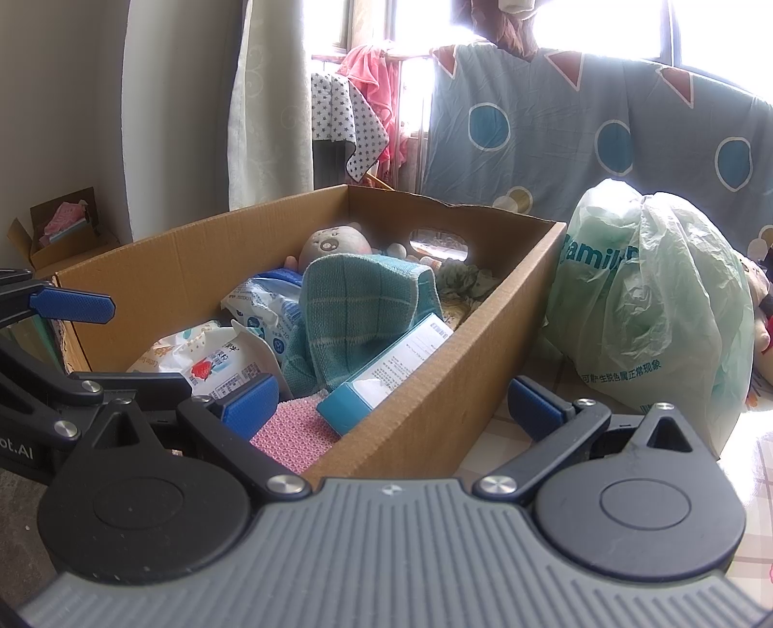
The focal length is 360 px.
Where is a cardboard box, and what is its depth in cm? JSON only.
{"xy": [167, 282], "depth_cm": 29.1}
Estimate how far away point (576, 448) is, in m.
0.069
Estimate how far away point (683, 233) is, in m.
0.224
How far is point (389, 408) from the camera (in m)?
0.120
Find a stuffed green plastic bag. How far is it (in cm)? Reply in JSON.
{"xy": [651, 312], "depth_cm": 21.8}
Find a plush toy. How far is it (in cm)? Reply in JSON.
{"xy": [323, 243], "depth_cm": 38.9}
